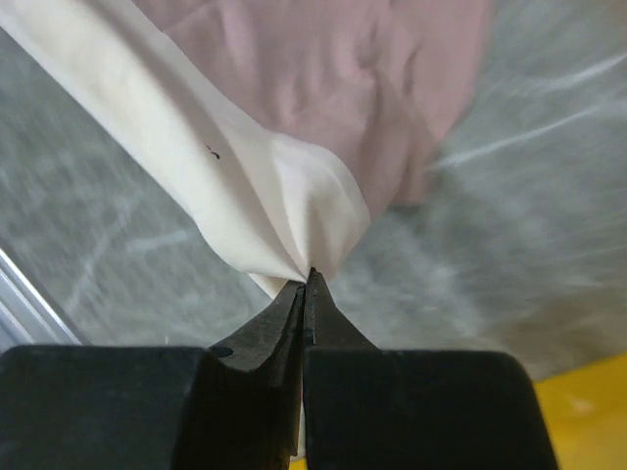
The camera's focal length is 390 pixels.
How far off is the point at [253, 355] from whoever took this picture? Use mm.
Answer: Somewhere near 72 mm.
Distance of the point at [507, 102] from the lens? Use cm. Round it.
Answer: The point at [507, 102] sits about 22 cm away.
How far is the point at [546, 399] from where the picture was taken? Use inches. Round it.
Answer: It's 9 in away.
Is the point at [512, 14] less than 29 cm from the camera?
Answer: Yes.
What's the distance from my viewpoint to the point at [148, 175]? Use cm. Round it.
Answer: Depth: 28 cm.
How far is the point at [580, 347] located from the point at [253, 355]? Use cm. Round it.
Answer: That's roughly 25 cm.
